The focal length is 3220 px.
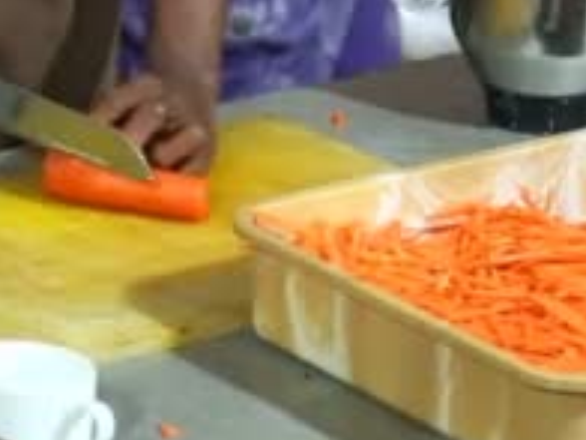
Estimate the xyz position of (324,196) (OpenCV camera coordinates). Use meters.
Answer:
(0.02, -0.02, 2.54)

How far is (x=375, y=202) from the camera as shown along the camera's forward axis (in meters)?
2.59

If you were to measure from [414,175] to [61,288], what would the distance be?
0.98ft

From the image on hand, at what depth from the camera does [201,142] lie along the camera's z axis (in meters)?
2.85

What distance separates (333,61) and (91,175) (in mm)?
1553

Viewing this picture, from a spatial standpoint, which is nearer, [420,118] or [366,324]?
[366,324]

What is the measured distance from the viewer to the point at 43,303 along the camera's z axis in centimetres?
255

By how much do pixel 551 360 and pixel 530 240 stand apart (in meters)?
0.22

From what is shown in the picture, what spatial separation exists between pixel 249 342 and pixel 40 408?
1.10 feet

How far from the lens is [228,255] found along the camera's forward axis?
105 inches

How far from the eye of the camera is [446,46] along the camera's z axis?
17.0 feet

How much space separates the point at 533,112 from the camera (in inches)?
118

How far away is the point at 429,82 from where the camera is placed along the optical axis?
318 centimetres

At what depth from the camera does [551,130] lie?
3.02 metres

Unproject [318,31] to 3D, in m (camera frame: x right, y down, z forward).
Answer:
(0.03, -0.24, 4.17)

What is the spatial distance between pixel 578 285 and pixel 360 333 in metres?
0.17

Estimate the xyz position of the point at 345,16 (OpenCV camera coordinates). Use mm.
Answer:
(69, -269, 4259)

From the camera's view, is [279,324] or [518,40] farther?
[518,40]

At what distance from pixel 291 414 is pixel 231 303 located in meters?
0.19

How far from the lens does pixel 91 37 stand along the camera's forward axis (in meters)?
3.26

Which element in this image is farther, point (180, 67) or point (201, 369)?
point (180, 67)
